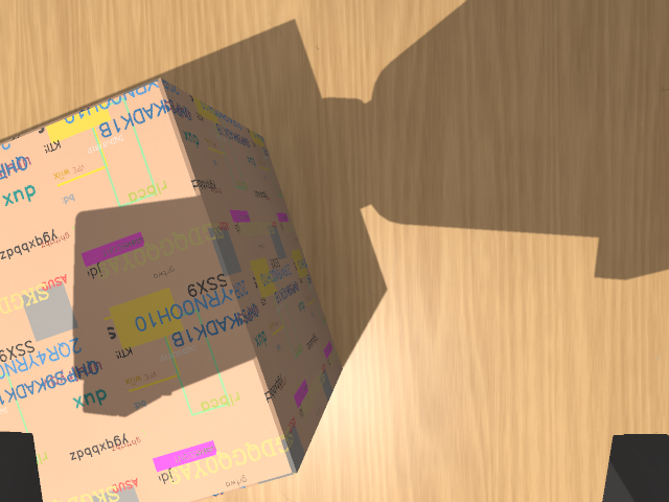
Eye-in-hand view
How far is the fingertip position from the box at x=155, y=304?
2.2 inches
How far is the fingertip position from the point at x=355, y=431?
4.6 inches
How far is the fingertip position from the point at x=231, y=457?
1.3 inches
